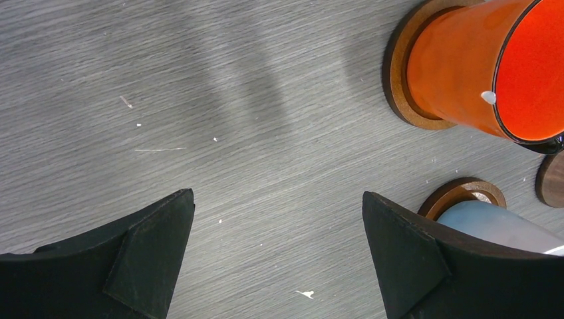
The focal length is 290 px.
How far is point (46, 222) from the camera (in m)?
0.217
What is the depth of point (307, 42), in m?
0.219
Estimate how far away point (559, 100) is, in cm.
18.5
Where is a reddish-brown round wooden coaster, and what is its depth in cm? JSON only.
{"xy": [467, 189], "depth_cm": 28.7}
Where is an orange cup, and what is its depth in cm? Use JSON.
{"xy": [480, 73], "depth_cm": 16.1}
